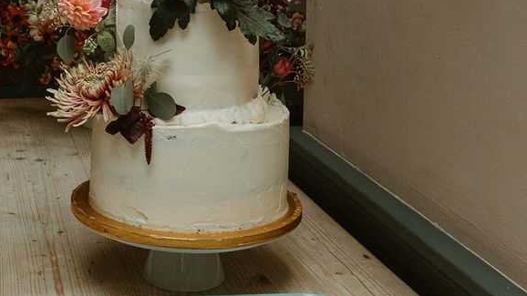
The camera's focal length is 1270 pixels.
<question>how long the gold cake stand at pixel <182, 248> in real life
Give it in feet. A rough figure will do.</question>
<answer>It comes to about 1 foot.</answer>
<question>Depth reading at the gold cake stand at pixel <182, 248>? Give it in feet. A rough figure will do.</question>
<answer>About 5 feet from the camera.</answer>
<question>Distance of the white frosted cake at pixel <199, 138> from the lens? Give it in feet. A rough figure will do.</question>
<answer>Looks like 5 feet.</answer>
